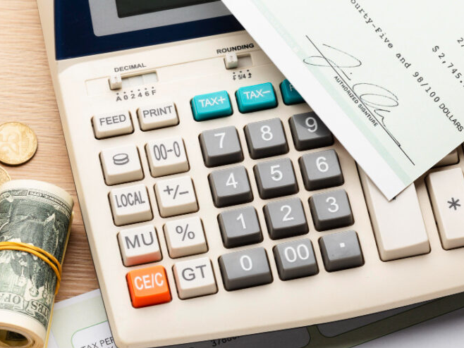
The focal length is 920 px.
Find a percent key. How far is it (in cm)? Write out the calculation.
Position in the image: (185, 237)
Endpoints: (164, 234), (205, 240)
Span in the image = √((205 - 164)² + (240 - 234)²) = 41 px
Physical span ≈ 1.7 cm
Depth = focal length × physical span / span in the image = 920 × 1.7 / 41 = 38.1 cm
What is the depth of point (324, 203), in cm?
38.2
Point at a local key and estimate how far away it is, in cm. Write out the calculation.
Position in the image: (130, 205)
Endpoints: (110, 205), (150, 204)
Span in the image = √((150 - 110)² + (205 - 204)²) = 40 px
Physical span ≈ 1.6 cm
Depth = focal length × physical span / span in the image = 920 × 1.6 / 40 = 36.8 cm
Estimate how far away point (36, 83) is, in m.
0.425
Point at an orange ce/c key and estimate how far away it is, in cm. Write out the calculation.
Position in the image: (148, 286)
Endpoints: (128, 283), (168, 289)
Span in the image = √((168 - 128)² + (289 - 283)²) = 40 px
Physical span ≈ 1.6 cm
Depth = focal length × physical span / span in the image = 920 × 1.6 / 40 = 36.8 cm
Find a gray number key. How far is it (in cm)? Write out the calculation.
Position in the image: (245, 269)
Endpoints: (221, 272), (269, 265)
Span in the image = √((269 - 221)² + (272 - 265)²) = 49 px
Physical span ≈ 1.9 cm
Depth = focal length × physical span / span in the image = 920 × 1.9 / 49 = 35.7 cm
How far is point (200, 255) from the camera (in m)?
0.379
